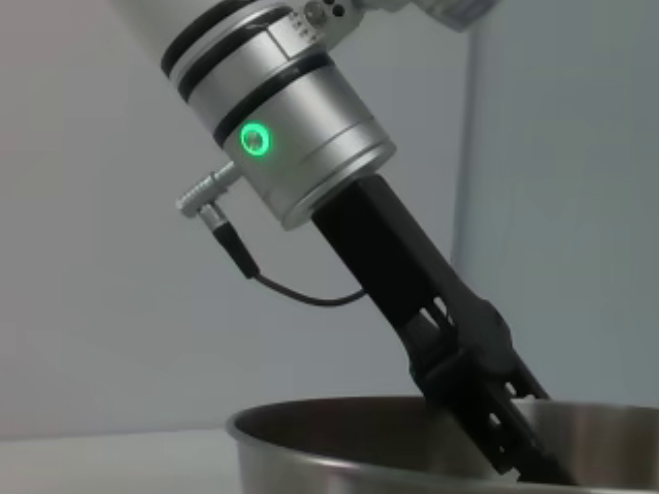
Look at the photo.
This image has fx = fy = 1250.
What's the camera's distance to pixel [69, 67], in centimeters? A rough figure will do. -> 88 cm or so.
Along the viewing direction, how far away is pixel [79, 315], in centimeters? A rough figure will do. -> That's 89 cm.
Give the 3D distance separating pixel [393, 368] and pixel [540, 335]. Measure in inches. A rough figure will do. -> roughly 5 in
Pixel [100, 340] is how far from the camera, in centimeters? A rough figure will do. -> Somewhere near 90 cm.
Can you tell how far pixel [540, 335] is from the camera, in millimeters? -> Depth: 969 mm.
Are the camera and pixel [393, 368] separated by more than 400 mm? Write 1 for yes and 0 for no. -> 1
